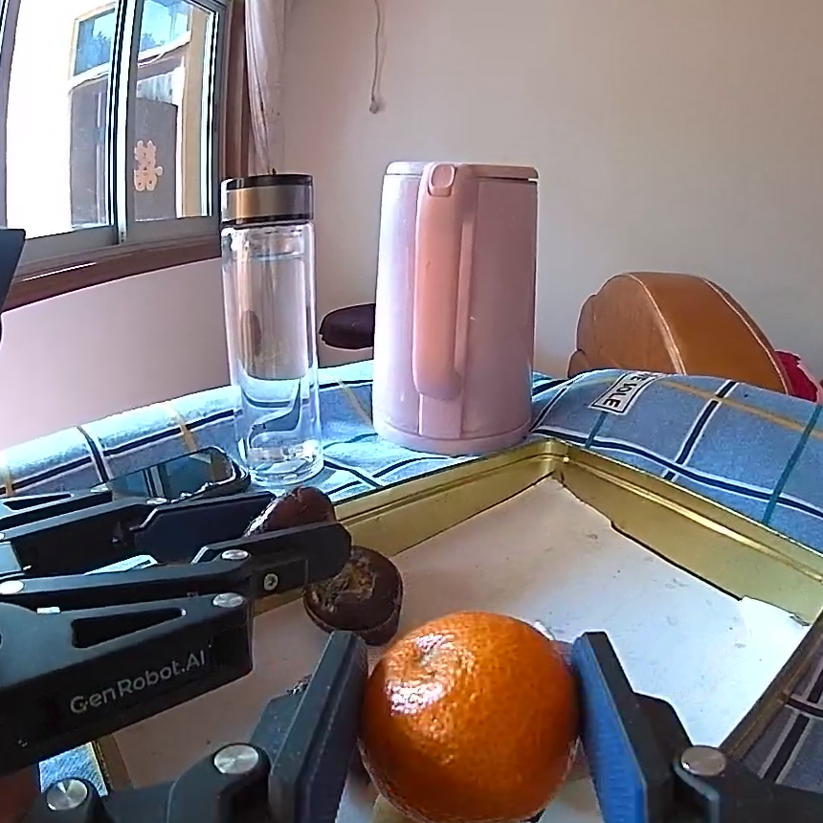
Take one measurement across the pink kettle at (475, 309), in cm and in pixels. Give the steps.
Physical size ≈ 12.5 cm
Opposite edges: (376, 305), (534, 312)
Size in pixels = √((534 − 376)² + (312 − 305)²) = 158 px
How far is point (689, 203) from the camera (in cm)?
212.5
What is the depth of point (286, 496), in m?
0.19
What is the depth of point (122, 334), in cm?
136.6
